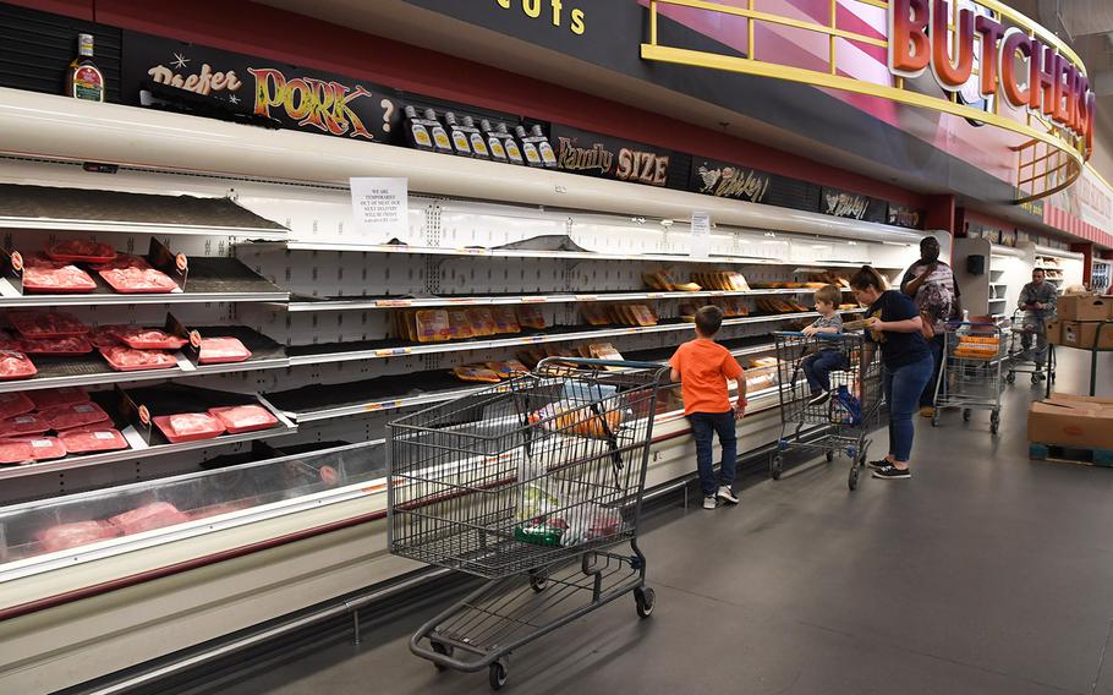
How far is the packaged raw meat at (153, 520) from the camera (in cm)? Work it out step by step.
Endpoints: (111, 526), (178, 508)
Real size ≈ 24.8 cm
Size in the image = sqrt((178 - 111)^2 + (526 - 508)^2) = 69 px
Focal length ≈ 800 px
Distance from the camera = focal length * real size / size in the image = 800 * 24.8 / 69 = 287.5 cm
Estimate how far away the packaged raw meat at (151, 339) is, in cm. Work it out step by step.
Endpoints: (117, 337), (187, 340)
Real size ≈ 31.1 cm
Size in the image = sqrt((187 - 117)^2 + (340 - 337)^2) = 70 px
Distance from the camera = focal length * real size / size in the image = 800 * 31.1 / 70 = 355.4 cm
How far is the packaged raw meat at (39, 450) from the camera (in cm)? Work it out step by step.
Endpoints: (10, 438), (67, 454)
Real size ≈ 23.1 cm
Size in the image = sqrt((67 - 10)^2 + (454 - 438)^2) = 59 px
Distance from the camera = focal length * real size / size in the image = 800 * 23.1 / 59 = 313.2 cm
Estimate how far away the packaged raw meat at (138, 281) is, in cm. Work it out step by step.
Endpoints: (103, 279), (174, 280)
Real size ≈ 30.4 cm
Size in the image = sqrt((174 - 103)^2 + (280 - 279)^2) = 71 px
Distance from the camera = focal length * real size / size in the image = 800 * 30.4 / 71 = 342.5 cm
